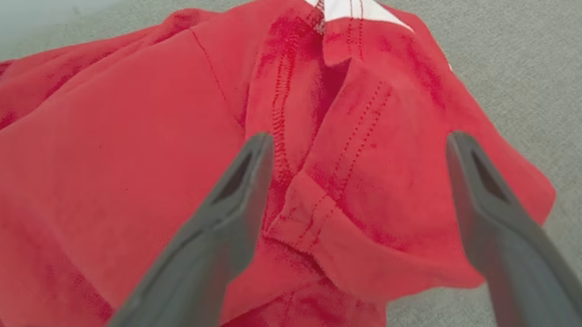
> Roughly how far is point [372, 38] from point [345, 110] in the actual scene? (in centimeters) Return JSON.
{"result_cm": 5}
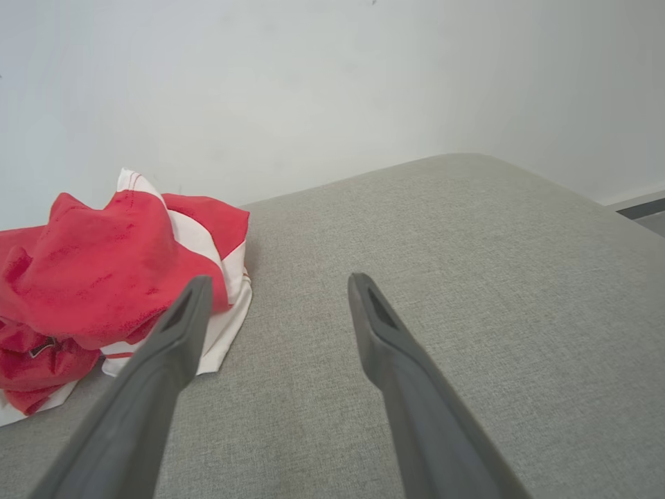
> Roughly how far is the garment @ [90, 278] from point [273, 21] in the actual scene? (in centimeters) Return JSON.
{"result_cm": 50}
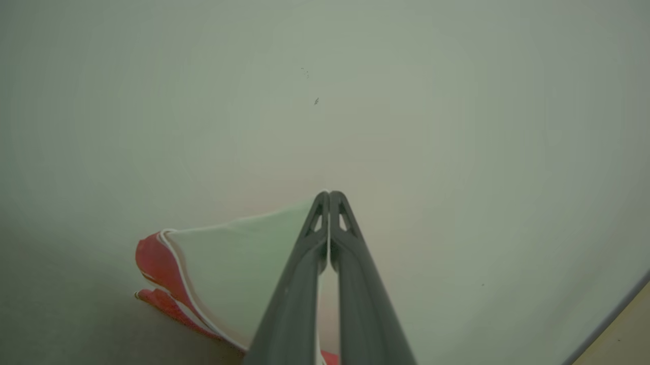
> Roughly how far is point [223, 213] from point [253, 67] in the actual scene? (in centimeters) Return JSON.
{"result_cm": 19}
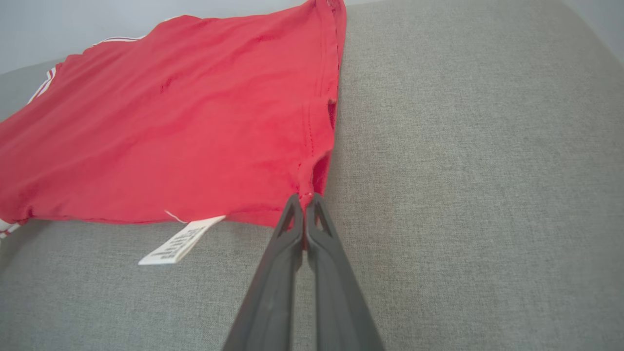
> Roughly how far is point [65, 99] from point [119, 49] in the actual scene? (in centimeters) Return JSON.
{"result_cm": 9}
